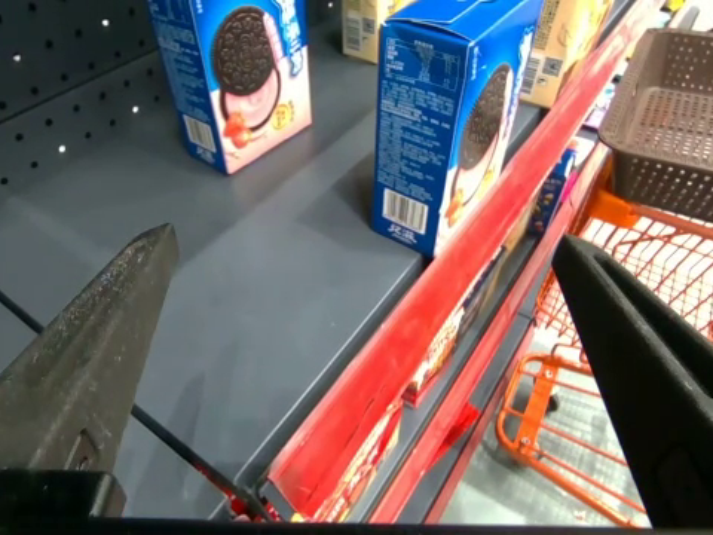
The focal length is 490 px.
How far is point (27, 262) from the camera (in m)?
0.296
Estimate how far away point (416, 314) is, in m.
0.289
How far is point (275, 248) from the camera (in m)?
0.300
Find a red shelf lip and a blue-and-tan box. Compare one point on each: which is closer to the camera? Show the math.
Red shelf lip: pixel (318, 452), depth ≈ 23.6 cm
Blue-and-tan box: pixel (232, 42), depth ≈ 30.9 cm
Depths: 23.6 < 30.9
Closer to the camera: red shelf lip
